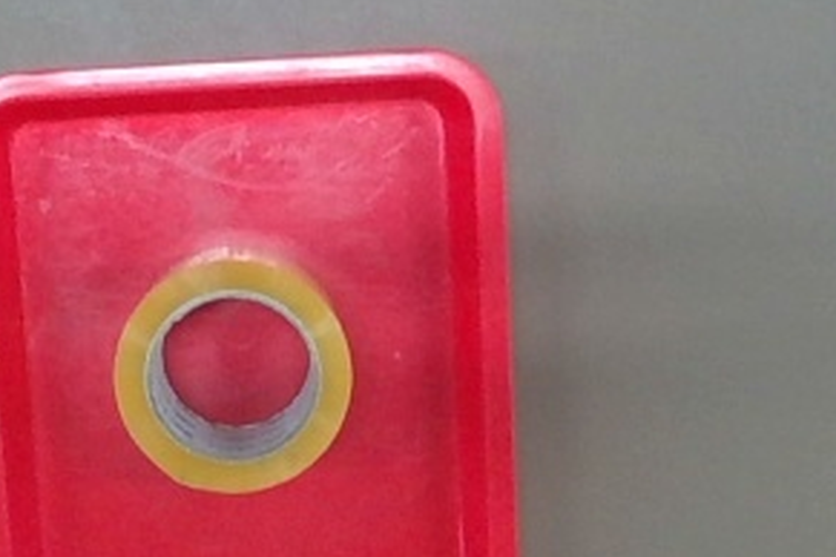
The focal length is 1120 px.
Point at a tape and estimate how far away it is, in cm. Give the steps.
Location: (216, 457)
Edges: (234, 254), (234, 492)
Apparent size = 492 - 254 = 238 px
Actual size ≈ 11.3 cm
Distance = focal length * actual size / apparent size = 1120 * 11.3 / 238 = 53.2 cm
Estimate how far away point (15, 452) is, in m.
0.556
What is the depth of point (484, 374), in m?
0.549
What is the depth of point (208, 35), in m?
0.556
